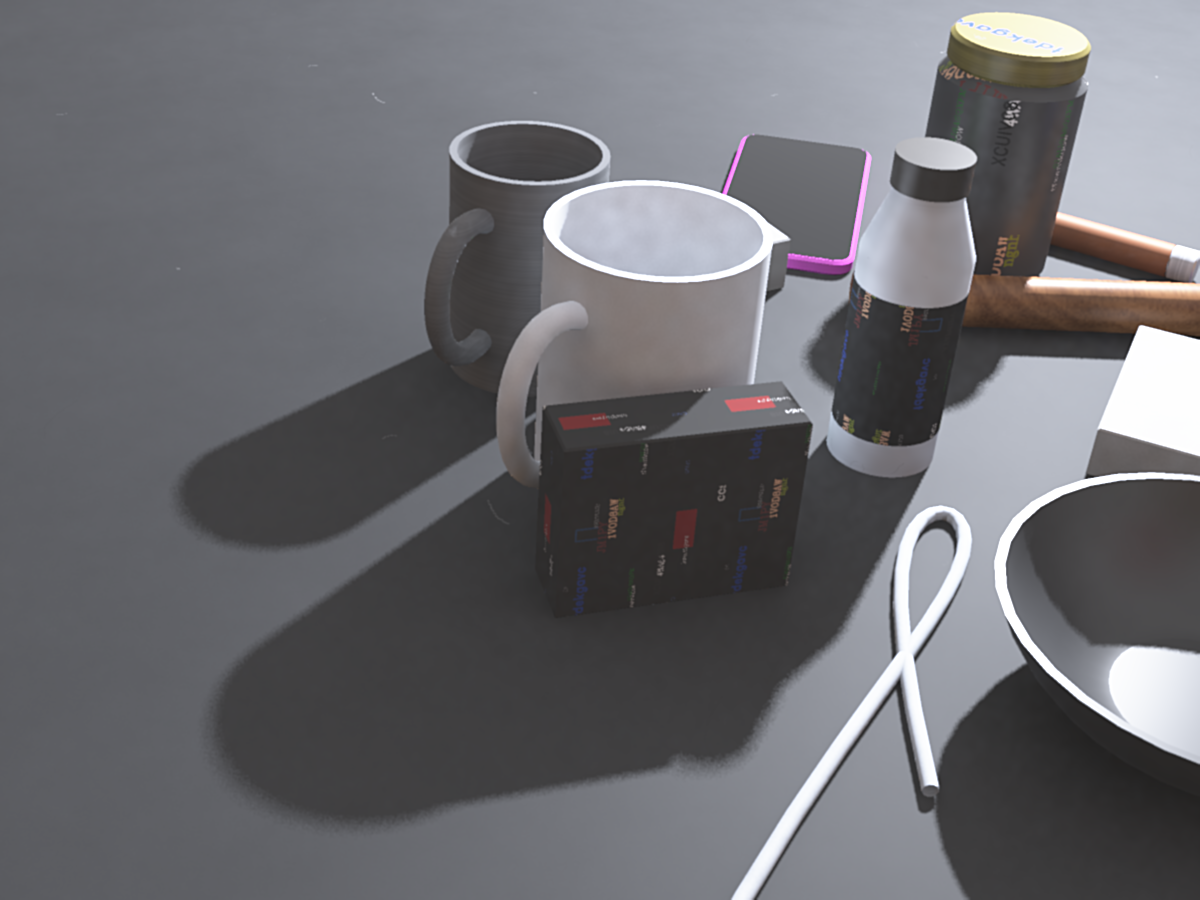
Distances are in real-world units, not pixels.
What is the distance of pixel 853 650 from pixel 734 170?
391mm

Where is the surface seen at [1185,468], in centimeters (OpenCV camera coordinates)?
(23.3, 0.7, 61.8)

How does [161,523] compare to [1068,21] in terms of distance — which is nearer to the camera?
[161,523]

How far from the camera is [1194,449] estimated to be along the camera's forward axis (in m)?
0.617

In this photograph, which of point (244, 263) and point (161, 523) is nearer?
point (161, 523)

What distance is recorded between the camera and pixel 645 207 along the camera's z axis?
1.959 feet

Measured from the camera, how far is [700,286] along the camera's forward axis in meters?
0.530

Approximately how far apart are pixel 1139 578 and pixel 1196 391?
0.435ft

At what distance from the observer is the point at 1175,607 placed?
55.7cm

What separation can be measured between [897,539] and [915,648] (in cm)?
6.9

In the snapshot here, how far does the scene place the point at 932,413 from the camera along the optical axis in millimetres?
618

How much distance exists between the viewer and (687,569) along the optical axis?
1.794 feet

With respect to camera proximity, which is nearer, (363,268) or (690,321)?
(690,321)

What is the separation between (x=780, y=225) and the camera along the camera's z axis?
2.633 feet

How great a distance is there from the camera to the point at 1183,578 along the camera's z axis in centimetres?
56.1

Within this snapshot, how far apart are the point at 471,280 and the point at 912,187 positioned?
185 mm

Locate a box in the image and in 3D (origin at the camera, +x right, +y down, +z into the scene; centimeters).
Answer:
(669,496), at (2.4, 1.6, 52.6)

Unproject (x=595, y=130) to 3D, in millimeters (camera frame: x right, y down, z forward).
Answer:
(-3, -188, 916)
